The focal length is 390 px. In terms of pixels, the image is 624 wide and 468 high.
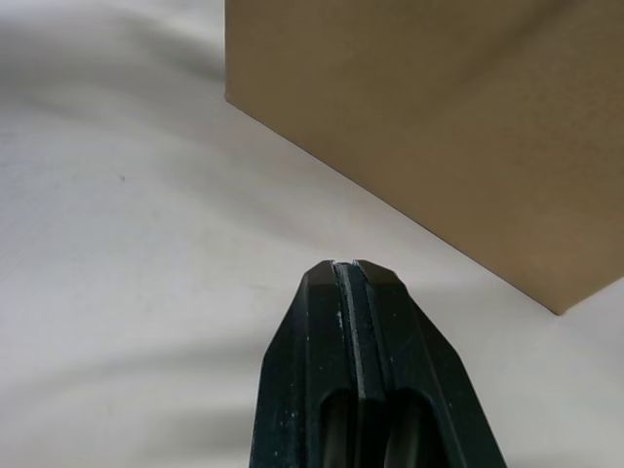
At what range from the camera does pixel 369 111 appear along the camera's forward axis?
6.32 inches

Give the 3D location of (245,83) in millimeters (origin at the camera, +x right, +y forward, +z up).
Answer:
(-32, 195, 77)

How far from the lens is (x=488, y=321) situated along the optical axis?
160 mm

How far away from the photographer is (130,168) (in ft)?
0.585

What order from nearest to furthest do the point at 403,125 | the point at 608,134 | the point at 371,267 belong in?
the point at 371,267 → the point at 608,134 → the point at 403,125

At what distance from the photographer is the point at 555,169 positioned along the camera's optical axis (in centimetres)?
12.8

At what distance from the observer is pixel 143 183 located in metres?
0.174

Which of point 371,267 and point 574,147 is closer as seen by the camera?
point 371,267

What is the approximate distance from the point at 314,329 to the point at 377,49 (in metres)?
0.116

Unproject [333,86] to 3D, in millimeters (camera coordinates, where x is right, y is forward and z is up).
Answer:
(11, 164, 63)

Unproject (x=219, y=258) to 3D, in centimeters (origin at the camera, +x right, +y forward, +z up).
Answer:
(-3.6, 15.8, -1.0)

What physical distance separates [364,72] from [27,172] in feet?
0.508

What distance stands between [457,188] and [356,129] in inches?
1.99

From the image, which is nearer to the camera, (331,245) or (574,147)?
(574,147)

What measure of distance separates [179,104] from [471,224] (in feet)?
0.528

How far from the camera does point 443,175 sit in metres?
0.157

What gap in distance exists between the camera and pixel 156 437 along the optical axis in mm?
118

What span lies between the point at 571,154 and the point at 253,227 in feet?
0.396

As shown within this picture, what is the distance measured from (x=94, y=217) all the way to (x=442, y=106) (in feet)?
0.484

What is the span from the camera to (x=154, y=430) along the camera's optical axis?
0.392 ft

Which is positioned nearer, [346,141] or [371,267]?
[371,267]

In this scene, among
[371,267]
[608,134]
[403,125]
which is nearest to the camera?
[371,267]

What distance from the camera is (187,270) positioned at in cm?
15.3
